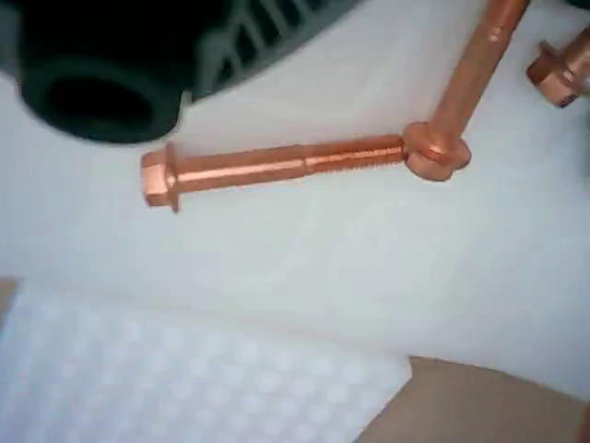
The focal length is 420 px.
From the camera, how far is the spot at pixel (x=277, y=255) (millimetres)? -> 166
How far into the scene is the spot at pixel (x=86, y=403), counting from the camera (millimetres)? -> 187
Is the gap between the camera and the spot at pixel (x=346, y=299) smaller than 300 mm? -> yes
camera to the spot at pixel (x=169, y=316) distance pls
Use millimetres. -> 173
